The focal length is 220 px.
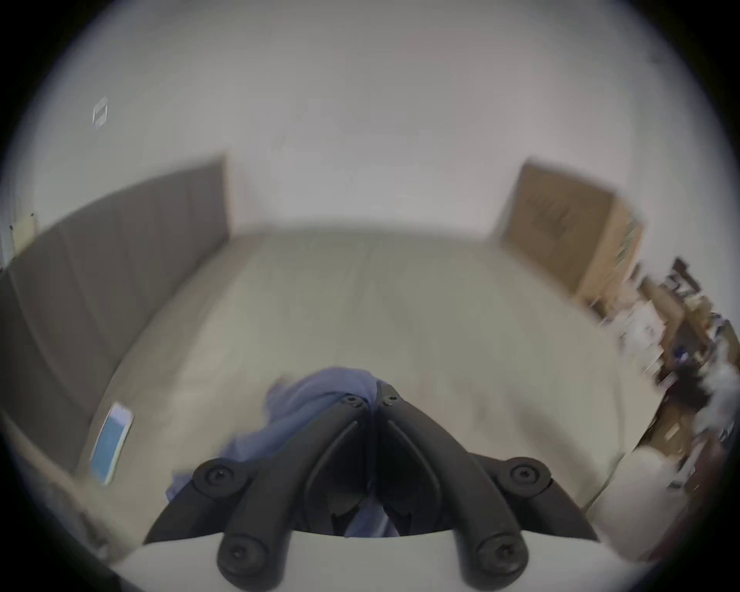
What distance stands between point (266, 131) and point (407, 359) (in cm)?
103.4

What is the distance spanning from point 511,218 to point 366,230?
839 mm

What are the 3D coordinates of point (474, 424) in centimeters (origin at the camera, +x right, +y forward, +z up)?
(17.6, 30.5, -21.8)

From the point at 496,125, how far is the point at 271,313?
1289 mm

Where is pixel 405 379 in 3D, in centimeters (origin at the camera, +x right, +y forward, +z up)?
(6.5, 38.5, -15.2)

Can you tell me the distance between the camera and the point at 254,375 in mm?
353

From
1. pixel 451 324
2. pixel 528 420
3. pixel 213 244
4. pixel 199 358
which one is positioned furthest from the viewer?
pixel 213 244

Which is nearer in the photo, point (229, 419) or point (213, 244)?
point (229, 419)

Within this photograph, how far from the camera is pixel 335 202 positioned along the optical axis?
944 mm

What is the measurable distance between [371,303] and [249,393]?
14.18 inches

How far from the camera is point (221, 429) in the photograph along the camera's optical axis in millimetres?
254

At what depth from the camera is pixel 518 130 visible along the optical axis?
0.765 meters

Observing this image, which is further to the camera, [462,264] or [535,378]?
[462,264]

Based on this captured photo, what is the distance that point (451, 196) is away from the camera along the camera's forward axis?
3.216ft

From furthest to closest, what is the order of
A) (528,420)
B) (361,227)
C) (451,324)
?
(361,227) > (451,324) > (528,420)

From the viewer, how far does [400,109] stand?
2.364ft

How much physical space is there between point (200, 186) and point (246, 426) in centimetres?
83.1

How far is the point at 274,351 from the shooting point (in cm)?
40.7

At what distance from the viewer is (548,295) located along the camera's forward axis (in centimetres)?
73.7

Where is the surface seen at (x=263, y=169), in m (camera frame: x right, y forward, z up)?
(-0.482, 0.802, 0.575)

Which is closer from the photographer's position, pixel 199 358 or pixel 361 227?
pixel 199 358

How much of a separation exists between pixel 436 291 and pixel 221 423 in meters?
0.626

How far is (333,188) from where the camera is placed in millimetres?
907
